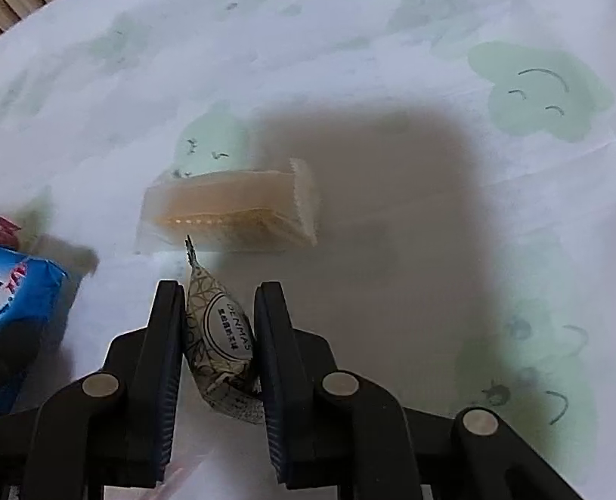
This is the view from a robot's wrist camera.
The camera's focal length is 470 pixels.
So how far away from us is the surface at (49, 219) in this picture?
About 23.1 cm.

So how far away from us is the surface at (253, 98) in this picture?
About 21.6 cm.

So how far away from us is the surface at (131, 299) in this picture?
About 18.3 cm.

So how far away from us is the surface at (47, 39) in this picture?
About 35.6 cm.

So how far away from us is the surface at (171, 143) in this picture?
About 22.3 cm.

